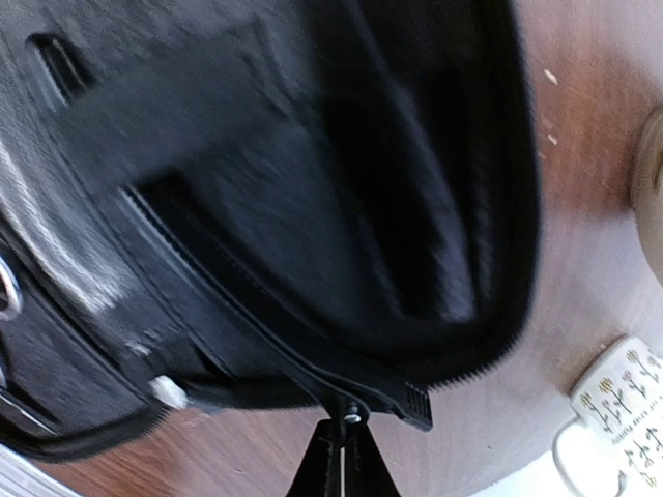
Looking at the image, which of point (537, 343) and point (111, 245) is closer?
point (111, 245)

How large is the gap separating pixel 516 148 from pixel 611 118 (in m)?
0.058

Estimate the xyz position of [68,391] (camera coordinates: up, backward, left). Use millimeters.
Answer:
(-49, -87, 90)

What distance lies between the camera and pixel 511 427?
0.227 metres

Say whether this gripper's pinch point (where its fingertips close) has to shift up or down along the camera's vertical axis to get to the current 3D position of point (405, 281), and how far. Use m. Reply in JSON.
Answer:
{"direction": "up", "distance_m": 0.044}

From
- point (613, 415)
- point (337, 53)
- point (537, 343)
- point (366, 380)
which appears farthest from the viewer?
point (613, 415)

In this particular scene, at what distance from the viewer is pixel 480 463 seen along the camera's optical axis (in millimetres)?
259

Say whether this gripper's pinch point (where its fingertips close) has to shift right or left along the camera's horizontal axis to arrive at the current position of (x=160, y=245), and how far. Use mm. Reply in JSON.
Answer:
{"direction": "left", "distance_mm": 41}

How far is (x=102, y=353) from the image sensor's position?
0.270ft

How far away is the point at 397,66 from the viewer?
2.84 inches

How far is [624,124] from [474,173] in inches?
3.39

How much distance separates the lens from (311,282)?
94mm

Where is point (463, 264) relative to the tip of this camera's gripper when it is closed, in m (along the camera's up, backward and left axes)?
(0.049, -0.016, -0.039)

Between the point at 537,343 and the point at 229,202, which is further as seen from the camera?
the point at 537,343

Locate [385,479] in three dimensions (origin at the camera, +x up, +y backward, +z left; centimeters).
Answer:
(-4.9, -6.2, -1.0)

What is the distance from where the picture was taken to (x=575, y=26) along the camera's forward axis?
3.14 inches

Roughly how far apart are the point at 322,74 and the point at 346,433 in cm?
8.6

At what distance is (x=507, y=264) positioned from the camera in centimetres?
11.6

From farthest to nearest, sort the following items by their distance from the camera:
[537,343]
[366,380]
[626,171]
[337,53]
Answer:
[537,343]
[626,171]
[366,380]
[337,53]

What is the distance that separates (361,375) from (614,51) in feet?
0.473

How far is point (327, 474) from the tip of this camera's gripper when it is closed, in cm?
2.8

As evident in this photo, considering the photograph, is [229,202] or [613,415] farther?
[613,415]

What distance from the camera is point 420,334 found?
117mm

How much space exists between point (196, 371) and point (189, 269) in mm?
36

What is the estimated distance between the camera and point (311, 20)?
6.2 centimetres

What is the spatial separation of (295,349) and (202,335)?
25 millimetres

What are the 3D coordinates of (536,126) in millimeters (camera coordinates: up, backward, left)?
(38, -96, -64)
